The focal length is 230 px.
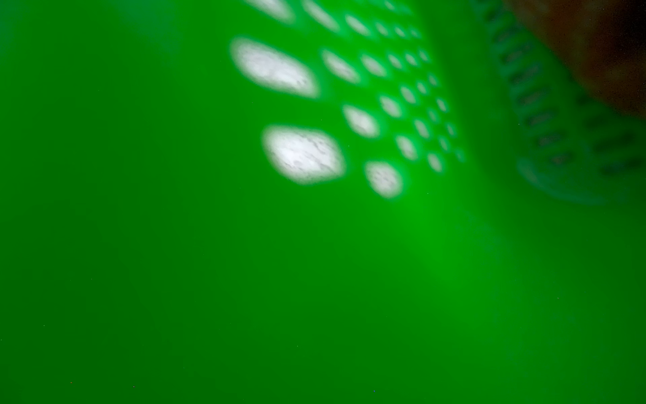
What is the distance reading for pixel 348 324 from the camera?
3.7cm

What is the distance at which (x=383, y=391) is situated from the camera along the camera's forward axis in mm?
43

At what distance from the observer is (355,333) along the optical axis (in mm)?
38

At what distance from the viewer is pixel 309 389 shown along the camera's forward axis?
0.031 metres

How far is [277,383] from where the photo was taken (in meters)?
0.031

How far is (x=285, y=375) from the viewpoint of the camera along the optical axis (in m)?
0.030
